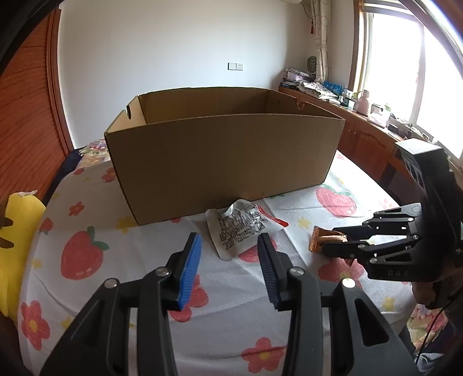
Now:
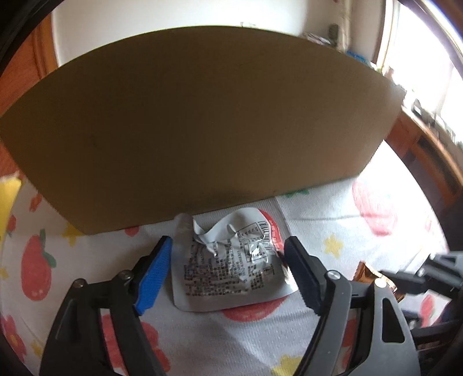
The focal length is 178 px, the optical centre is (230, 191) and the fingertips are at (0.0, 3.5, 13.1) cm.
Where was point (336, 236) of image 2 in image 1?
[305, 217]
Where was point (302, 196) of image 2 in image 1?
[280, 197]
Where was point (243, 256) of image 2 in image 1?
[248, 215]
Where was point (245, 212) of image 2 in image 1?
[244, 201]
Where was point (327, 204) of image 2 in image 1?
[297, 201]
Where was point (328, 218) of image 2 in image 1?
[299, 208]
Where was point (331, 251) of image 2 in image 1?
[302, 225]
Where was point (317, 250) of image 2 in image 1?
[292, 224]
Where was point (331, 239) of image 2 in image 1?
[301, 219]
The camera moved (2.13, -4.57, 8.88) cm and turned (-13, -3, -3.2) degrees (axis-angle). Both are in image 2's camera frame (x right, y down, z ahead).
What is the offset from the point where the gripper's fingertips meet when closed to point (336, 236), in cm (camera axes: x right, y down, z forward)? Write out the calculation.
Same point in image 1: (305, 217)
Lens distortion: large, but it mostly cancels out here
Without the rotation = (305, 217) rotated by (13, 3, 3.2) degrees = (315, 181)
Parallax in y = 181 - 236 = -55 px
Pixels from centre = 181 - 191 = -10 px
Depth = (focal length × move down - pixels from centre × move ahead) / parallax = (178 × (-4.57) - (-10) × 8.88) / (-55) = (-813.46 - (-88.8)) / (-55) = -724.66 / (-55) = 13.2 cm
Right of the camera ≈ 9.3 cm
Down from the camera ≈ 3.9 cm
Offset = (right, down, depth) - fingertips = (9.3, 3.9, 13.2) - (0.0, 3.5, 13.1) = (9.3, 0.4, 0.1) cm
Would closing now pinch that exact spot? no
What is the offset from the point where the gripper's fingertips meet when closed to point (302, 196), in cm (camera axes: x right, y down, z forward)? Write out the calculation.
Same point in image 1: (280, 197)
Lens distortion: small
Without the rotation = (280, 197) rotated by (13, 3, 3.2) degrees = (292, 159)
Parallax in y = 159 - 196 = -37 px
Pixels from centre = 159 - 191 = -32 px
Depth = (focal length × move down - pixels from centre × move ahead) / parallax = (178 × (-4.57) - (-32) × 8.88) / (-37) = (-813.46 - (-284.16)) / (-37) = -529.3 / (-37) = 14.3 cm
Right of the camera ≈ 6.2 cm
Down from the camera ≈ 0.4 cm
Offset = (right, down, depth) - fingertips = (6.2, 0.4, 14.3) - (0.0, 3.5, 13.1) = (6.2, -3.1, 1.2) cm
Would closing now pinch that exact spot? no
